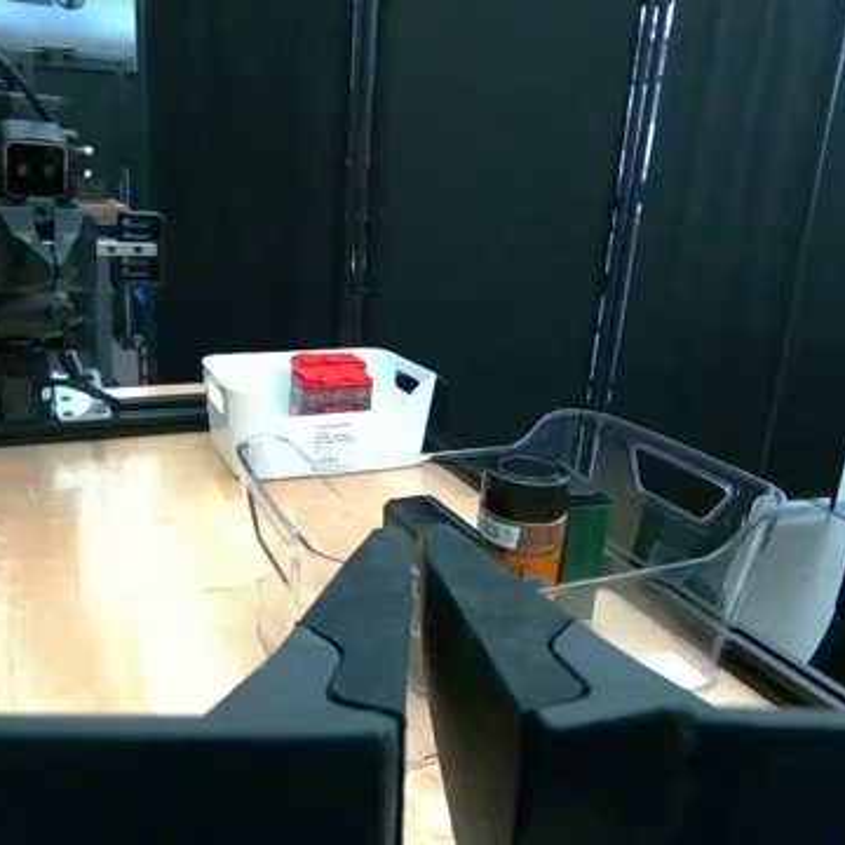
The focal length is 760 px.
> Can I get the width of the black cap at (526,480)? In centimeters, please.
4.0 cm, roughly.
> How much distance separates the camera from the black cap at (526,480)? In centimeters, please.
About 37.9 cm.
